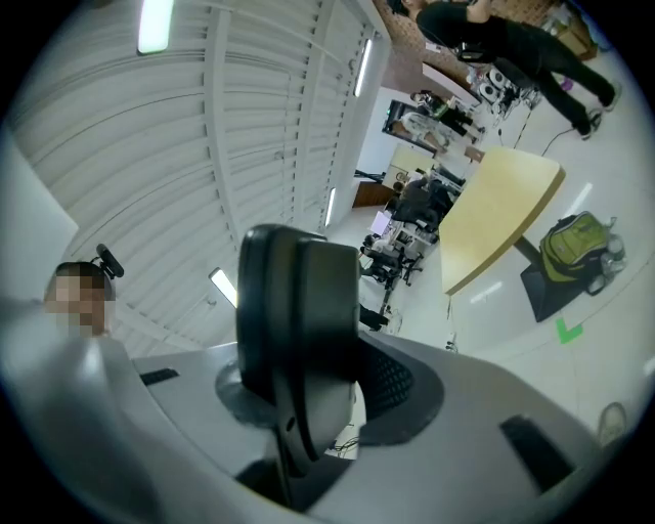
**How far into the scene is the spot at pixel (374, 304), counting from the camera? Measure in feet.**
I'd say 12.1 feet.

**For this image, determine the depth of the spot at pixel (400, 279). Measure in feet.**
That's 11.8 feet.

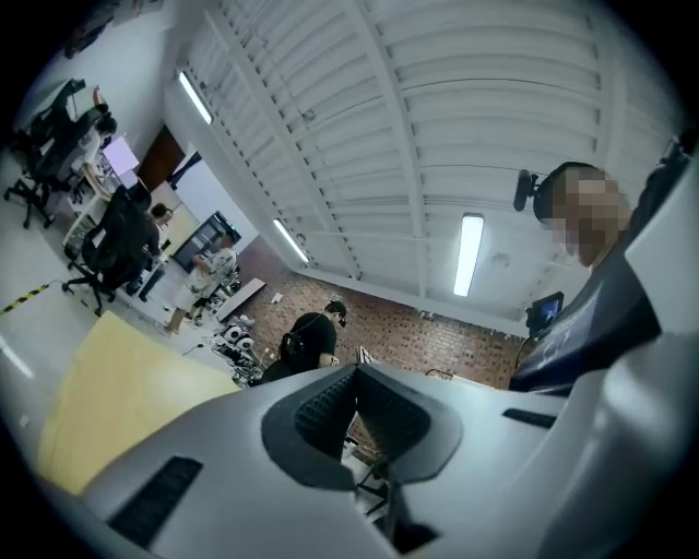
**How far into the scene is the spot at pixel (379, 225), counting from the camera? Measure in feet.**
I'd say 7.6 feet.

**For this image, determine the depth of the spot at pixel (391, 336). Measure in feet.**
That's 8.4 feet.

